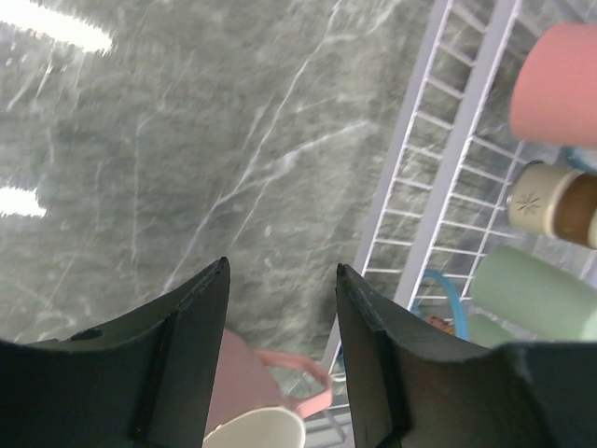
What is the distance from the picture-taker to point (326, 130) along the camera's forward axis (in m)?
0.30

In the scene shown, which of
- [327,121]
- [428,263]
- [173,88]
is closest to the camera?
[173,88]

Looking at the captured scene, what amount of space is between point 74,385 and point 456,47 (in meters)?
0.39

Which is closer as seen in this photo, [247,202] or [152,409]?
[152,409]

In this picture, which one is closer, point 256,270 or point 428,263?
point 256,270

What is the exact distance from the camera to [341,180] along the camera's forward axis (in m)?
0.32

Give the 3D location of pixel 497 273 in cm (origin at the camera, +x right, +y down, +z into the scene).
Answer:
(21.0, 4.9, 37.9)

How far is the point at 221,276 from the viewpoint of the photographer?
13.6 cm

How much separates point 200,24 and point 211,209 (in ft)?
0.40

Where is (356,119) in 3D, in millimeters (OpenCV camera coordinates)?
(51, -91, 311)

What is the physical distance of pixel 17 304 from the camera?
0.751 ft

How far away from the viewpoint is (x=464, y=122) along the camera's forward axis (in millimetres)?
224

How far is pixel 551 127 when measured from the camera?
0.27 meters

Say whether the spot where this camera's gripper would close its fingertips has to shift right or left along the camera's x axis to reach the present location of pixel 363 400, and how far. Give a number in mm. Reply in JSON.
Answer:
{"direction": "right", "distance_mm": 22}

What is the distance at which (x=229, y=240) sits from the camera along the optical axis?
0.945ft

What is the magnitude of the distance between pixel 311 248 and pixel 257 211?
6.7cm

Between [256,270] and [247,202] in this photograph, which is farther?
[256,270]

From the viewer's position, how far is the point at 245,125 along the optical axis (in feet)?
0.87

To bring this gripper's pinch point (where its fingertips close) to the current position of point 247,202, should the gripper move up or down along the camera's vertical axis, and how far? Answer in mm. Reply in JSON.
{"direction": "up", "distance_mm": 37}

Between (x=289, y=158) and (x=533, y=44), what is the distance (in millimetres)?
315

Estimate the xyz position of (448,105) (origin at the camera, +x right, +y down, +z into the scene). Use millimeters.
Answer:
(149, -119, 359)

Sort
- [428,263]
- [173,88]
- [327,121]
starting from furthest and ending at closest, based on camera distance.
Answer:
[428,263], [327,121], [173,88]

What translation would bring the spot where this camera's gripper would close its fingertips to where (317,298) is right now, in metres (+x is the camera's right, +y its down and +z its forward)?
(0.026, 0.052, 0.205)

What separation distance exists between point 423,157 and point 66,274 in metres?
0.32

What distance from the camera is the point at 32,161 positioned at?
8.23 inches

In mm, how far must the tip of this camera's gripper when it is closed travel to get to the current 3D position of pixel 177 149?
142

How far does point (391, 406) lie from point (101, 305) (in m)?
0.25
